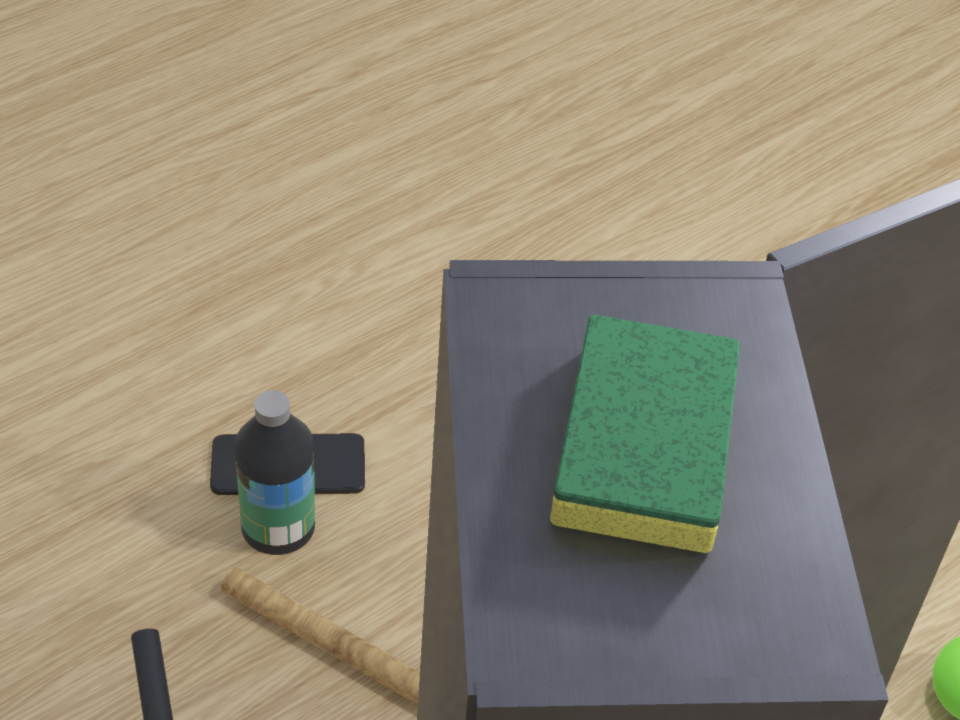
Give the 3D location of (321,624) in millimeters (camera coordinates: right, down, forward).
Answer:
(-137, 229, 1476)

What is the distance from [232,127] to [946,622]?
960mm

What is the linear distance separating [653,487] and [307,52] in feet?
4.65

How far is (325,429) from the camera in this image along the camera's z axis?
165.7 cm

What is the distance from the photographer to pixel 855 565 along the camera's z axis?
118.1 centimetres

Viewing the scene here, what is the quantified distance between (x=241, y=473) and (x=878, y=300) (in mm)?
707

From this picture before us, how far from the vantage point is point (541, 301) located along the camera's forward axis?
842mm

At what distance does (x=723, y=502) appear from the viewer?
0.76 m

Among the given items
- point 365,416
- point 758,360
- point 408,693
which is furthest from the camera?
point 365,416

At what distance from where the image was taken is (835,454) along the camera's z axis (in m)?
1.04

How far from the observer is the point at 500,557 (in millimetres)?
736

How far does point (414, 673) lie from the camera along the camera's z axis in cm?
144.8

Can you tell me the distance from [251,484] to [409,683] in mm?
221

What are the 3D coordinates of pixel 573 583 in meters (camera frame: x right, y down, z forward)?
(0.040, 0.096, 0.729)

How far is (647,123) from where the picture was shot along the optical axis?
2.00 meters

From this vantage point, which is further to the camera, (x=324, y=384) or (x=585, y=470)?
(x=324, y=384)

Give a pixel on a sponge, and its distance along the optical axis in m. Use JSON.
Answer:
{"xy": [648, 434], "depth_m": 0.755}

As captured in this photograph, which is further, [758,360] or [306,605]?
[306,605]
